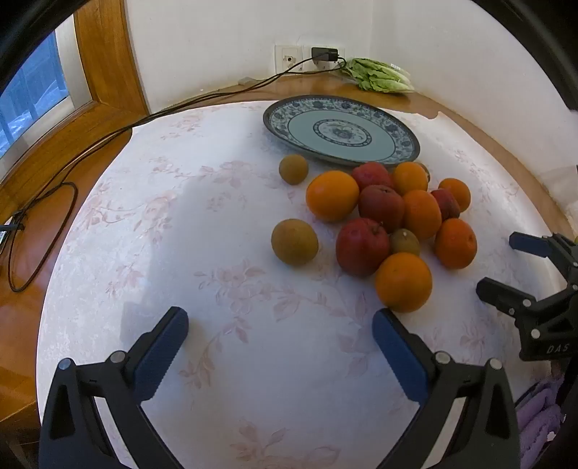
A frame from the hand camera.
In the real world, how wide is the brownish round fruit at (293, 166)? 0.9 inches or so.
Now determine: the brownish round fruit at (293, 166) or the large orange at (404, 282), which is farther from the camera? The brownish round fruit, by depth.
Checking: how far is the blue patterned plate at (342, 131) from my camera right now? 8.7 inches from the camera.
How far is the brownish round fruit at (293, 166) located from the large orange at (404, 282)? Approximately 4.5 inches.
